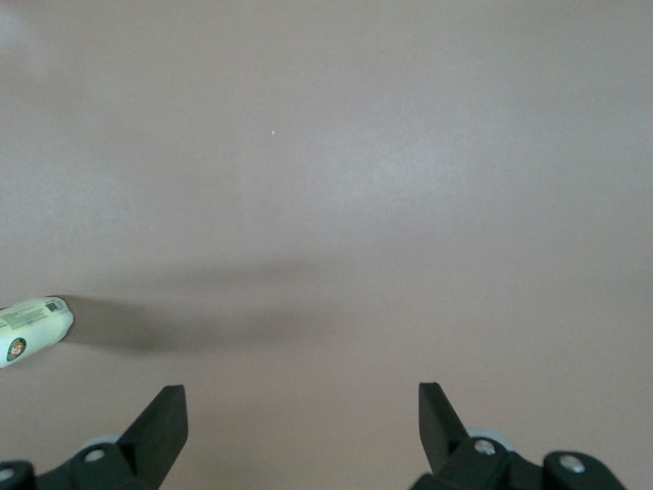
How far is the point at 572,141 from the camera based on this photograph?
571mm

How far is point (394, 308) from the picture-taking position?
0.60 m

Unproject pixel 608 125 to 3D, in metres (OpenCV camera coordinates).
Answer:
(0.407, -0.177, 0.568)

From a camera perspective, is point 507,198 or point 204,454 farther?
point 204,454

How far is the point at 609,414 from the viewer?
61.2 centimetres

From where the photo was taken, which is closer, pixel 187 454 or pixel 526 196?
pixel 526 196

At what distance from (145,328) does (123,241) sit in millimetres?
136

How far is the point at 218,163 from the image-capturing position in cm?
57.6

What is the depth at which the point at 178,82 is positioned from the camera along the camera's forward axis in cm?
56.5

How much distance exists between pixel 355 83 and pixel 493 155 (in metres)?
0.23

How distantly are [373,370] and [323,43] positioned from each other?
487mm

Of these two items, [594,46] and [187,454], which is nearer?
[594,46]

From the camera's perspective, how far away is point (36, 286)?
59.5cm

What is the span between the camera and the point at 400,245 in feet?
1.92

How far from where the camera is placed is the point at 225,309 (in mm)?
597

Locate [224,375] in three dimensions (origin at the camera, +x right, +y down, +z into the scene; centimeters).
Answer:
(-16.0, 19.8, 60.7)

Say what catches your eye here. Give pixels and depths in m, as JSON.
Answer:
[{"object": "can", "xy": [30, 328], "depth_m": 0.504}]

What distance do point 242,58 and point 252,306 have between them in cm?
36.1
